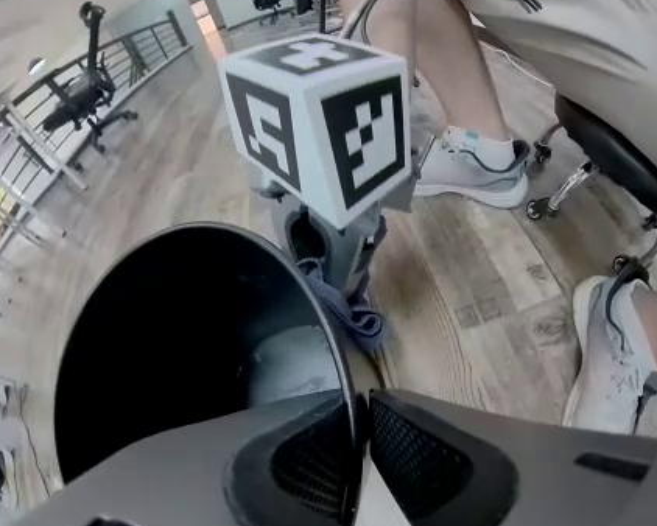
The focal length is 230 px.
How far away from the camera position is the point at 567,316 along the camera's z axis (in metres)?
0.250

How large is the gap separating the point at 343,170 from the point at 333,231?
0.071 meters

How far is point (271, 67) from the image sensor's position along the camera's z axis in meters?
0.080

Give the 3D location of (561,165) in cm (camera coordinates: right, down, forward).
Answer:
(54.9, -24.9, 38.3)

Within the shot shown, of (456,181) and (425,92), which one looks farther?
(425,92)

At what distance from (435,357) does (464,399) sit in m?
0.070

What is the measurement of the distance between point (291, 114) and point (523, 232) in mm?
447

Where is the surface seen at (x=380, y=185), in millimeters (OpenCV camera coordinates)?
(27, -42, 121)

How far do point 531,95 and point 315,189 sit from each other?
100.8 cm

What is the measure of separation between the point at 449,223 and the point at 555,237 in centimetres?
21.2

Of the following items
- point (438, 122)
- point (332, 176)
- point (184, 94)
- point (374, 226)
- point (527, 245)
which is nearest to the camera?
point (332, 176)

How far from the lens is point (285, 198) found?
19.0cm

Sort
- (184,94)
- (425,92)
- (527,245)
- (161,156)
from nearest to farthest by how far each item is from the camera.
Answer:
(527,245)
(425,92)
(161,156)
(184,94)

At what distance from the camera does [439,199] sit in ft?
1.359

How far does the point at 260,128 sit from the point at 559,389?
0.440 m

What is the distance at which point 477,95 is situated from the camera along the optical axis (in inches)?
10.95

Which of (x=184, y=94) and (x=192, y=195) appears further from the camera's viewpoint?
(x=184, y=94)

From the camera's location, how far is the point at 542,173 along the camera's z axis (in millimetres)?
386

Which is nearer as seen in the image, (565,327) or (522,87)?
(565,327)

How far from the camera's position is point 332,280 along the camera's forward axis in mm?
199

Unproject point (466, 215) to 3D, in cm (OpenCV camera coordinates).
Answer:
(25.2, -9.1, 38.4)

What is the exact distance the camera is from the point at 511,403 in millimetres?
224

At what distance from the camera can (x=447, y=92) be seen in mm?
298
